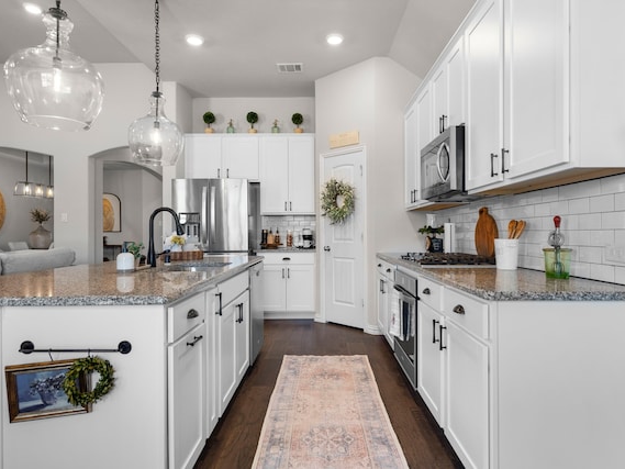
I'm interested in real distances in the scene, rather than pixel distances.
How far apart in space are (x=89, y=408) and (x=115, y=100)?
4935mm

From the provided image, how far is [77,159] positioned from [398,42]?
448 centimetres

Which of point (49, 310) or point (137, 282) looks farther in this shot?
point (137, 282)

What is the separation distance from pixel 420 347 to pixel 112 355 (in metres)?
1.76

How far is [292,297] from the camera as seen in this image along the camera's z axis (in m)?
4.93

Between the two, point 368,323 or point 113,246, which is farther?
point 113,246

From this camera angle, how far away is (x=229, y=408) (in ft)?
8.11

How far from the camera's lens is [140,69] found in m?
5.25

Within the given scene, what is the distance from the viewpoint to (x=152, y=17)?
3520 millimetres

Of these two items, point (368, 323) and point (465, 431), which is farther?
point (368, 323)

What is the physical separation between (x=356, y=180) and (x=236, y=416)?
115 inches

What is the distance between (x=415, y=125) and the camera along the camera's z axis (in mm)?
3733

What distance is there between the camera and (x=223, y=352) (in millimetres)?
2251

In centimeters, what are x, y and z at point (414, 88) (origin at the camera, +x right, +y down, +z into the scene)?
(119, -169, 434)

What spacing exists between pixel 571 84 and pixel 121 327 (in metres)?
1.93

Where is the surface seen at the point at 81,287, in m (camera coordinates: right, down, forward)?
(-0.99, 0.23, 1.67)

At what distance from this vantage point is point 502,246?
7.12 ft

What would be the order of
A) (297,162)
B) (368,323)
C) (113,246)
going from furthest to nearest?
(113,246)
(297,162)
(368,323)

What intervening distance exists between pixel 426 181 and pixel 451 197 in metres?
0.42

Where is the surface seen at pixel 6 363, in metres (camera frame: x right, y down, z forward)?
(-1.11, 0.46, 1.42)

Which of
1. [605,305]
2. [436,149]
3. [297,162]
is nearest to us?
[605,305]

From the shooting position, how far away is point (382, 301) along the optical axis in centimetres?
389

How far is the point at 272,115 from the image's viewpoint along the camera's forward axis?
5.61 meters
